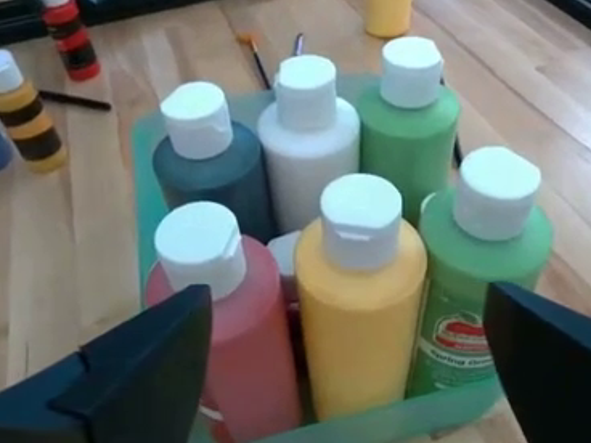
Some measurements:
Operator: What depth does the camera see point column 219, row 297 at?
A. 14 inches
B. 2 inches
C. 7 inches
D. 3 inches
Robot: C.
Operator: please estimate depth for point column 87, row 321
A. 14 inches
B. 9 inches
C. 20 inches
Robot: A.
Operator: is point column 50, row 313 nearer to camera compared to point column 521, row 207
A. Yes
B. No
Robot: B.
Operator: Checking: how far is point column 416, row 331 from my camera right now?
A. 5 inches
B. 9 inches
Robot: B.
Operator: the depth at point column 524, row 296?
A. 4 inches
B. 6 inches
Robot: A.
